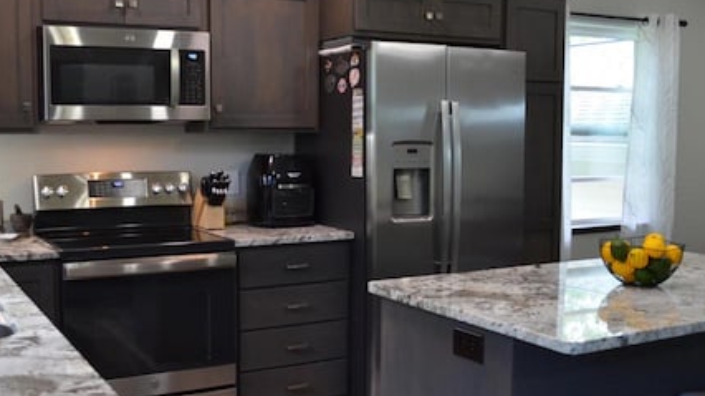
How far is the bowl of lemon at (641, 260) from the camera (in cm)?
246.3
